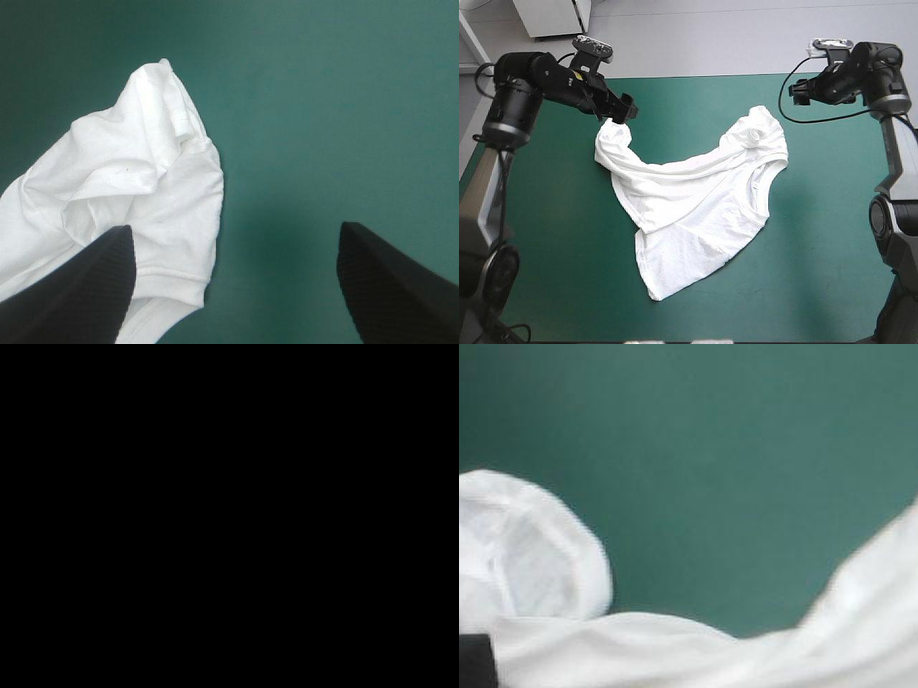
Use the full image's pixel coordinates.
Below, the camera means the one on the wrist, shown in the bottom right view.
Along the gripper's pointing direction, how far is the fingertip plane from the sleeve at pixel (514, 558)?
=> 8.6 in
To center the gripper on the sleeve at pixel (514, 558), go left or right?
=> left
